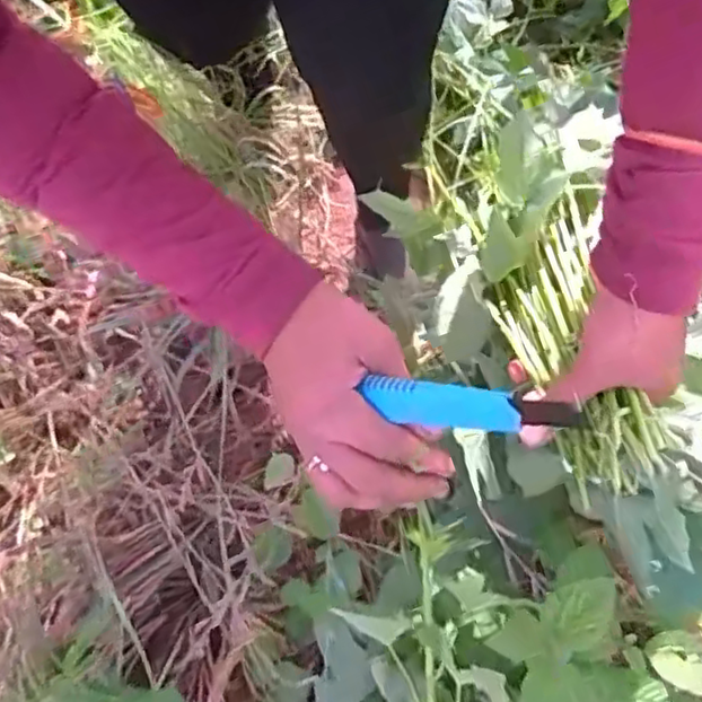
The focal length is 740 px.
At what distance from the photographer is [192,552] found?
72.1 cm

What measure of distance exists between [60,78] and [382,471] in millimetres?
281

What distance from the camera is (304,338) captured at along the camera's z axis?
1.422ft

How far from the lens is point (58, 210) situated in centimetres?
44.1

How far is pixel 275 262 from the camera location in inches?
17.18

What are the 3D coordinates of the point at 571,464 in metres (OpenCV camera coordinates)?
(0.140, 0.069, 0.456)

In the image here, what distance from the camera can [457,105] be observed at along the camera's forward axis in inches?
41.83

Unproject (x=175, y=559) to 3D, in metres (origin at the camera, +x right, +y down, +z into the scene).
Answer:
(-0.157, 0.189, 0.728)

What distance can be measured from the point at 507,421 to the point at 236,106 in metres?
0.73

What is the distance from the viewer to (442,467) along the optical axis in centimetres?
44.3

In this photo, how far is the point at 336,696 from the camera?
0.55 meters

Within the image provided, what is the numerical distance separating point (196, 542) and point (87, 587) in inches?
4.04

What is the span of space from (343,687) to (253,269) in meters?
0.31

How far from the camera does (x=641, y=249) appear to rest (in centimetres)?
36.9

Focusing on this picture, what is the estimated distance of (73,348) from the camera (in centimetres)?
95.1

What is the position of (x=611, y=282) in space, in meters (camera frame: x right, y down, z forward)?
(0.145, -0.039, 0.392)
